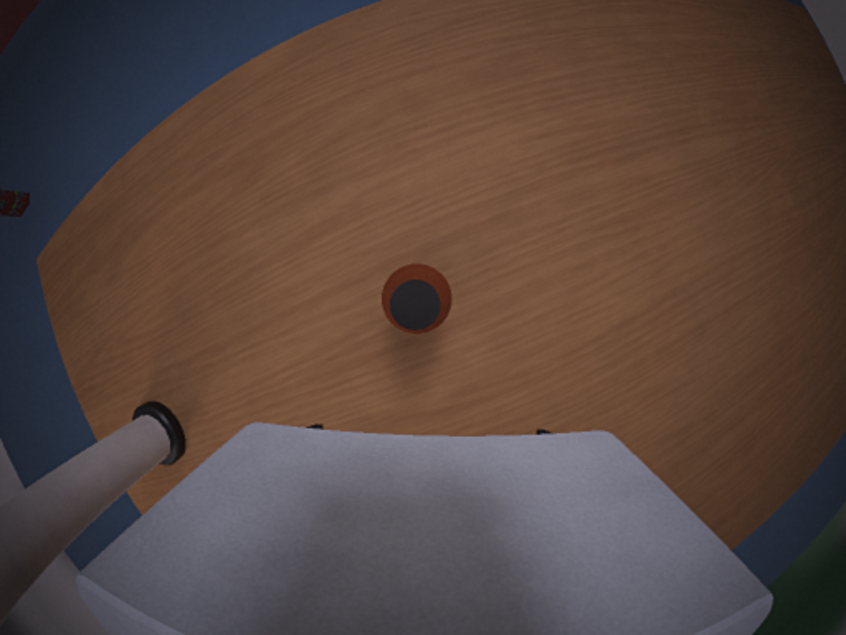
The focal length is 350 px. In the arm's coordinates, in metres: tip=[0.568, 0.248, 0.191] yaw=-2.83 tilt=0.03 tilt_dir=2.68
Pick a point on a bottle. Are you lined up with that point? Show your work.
Bottle: at (417, 298)
Going straight down, the gripper lands at: (427, 338)
Offset right in the image ≈ -0.008 m
Offset up in the image ≈ 0.051 m
Image right, in the arm's axes = (cos(yaw), sin(yaw)) = (cos(-2.83), sin(-2.83)) = (-0.952, -0.307)
Image up, in the arm's axes = (-sin(yaw), cos(yaw)) = (0.307, -0.952)
Move = offset right × image right + offset up × image up = -0.008 × (-0.952, -0.307) + 0.051 × (0.307, -0.952) = (0.023, -0.046) m
Target = tip + move = (0.568, 0.248) + (0.023, -0.046) = (0.591, 0.202) m
Distance to move = √(0.023² + (-0.046)²) = 0.051 m
Lined up (within 0.02 m)? 0.051 ≥ 0.02, so no
